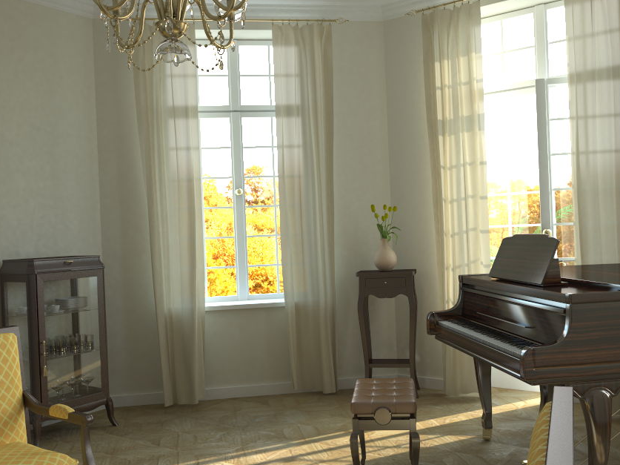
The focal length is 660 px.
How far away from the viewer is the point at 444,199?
575cm

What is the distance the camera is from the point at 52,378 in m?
4.92

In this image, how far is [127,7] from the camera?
98.3 inches

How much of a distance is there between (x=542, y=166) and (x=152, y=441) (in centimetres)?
377

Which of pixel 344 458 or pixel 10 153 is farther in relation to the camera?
pixel 10 153

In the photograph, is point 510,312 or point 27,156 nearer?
point 510,312

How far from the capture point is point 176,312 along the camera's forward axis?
5870mm

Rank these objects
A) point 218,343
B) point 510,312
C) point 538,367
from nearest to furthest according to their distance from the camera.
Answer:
point 538,367 → point 510,312 → point 218,343

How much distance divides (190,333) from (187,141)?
5.54ft

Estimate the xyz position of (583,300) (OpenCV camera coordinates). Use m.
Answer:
(1.32, 0.33, 3.14)

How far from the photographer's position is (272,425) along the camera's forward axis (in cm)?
516

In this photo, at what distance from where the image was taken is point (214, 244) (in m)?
6.39

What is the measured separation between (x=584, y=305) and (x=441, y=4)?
11.5 feet

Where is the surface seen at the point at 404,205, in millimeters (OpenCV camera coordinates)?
(899, -253, 6211)

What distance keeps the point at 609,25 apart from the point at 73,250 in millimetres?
4705

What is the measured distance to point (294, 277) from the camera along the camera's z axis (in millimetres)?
6105

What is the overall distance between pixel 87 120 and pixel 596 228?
4.36 metres

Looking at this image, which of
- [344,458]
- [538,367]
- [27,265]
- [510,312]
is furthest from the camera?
[27,265]

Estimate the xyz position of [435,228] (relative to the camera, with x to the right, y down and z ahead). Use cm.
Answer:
(112, -3, 582)

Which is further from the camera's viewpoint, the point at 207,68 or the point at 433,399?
the point at 207,68

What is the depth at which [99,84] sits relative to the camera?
595cm

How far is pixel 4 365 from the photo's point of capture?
325cm

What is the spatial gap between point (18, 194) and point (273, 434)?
279cm
